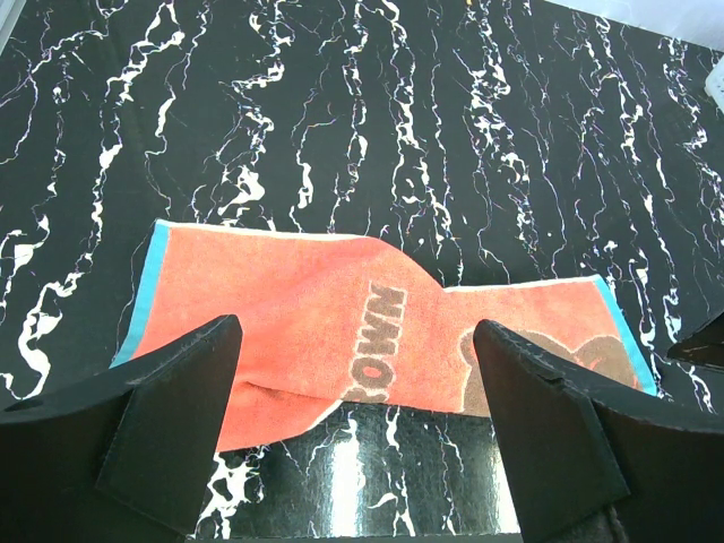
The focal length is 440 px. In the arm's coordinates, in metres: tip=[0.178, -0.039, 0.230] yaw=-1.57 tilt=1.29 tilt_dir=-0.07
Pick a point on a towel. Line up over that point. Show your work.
Towel: at (347, 322)
Spot straight below the gripper: (293, 408)
Offset right in the image ≈ 0.039 m
Offset up in the image ≈ 0.071 m
Image right, in the arm's axes = (cos(yaw), sin(yaw)) = (cos(-1.57), sin(-1.57)) = (0.001, -1.000)
Image up, in the arm's axes = (-sin(yaw), cos(yaw)) = (1.000, 0.001)
Move = offset right × image right + offset up × image up = 0.039 × (0.001, -1.000) + 0.071 × (1.000, 0.001) = (0.071, -0.039) m
Target = tip + move = (0.178, -0.039) + (0.071, -0.039) = (0.249, -0.078) m
Length of the move = √(0.071² + (-0.039)²) = 0.081 m
Lined up already (within 0.02 m)? 0.081 ≥ 0.02, so no
